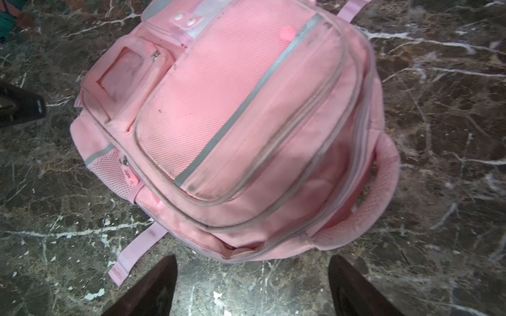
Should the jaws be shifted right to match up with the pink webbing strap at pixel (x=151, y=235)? no
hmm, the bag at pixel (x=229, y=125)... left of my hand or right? left
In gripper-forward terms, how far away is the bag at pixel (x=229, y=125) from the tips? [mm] 102mm
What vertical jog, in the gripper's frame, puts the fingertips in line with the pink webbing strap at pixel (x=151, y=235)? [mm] down 111mm
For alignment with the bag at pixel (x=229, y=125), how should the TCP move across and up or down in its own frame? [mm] left 18mm, up 42mm
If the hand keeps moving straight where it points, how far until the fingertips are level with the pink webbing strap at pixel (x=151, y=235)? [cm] 12.2cm
